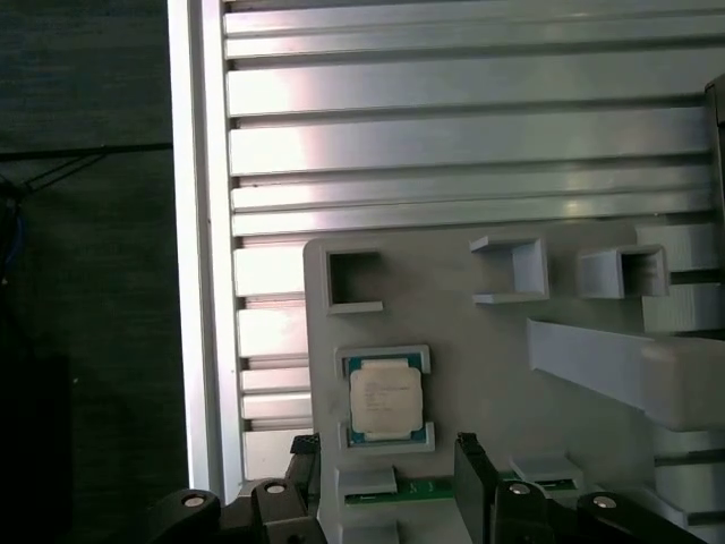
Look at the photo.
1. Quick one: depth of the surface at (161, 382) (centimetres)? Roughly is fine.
It's roughly 112 cm from the lens.
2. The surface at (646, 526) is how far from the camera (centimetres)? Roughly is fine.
I'd estimate 10 cm.
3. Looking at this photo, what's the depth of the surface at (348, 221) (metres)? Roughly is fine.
I'd estimate 0.30 m.
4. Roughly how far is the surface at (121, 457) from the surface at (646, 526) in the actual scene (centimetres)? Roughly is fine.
Close to 127 cm.
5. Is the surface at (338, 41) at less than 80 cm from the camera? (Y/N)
Y
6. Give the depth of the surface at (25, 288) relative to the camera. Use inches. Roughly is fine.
Estimated at 45 in.
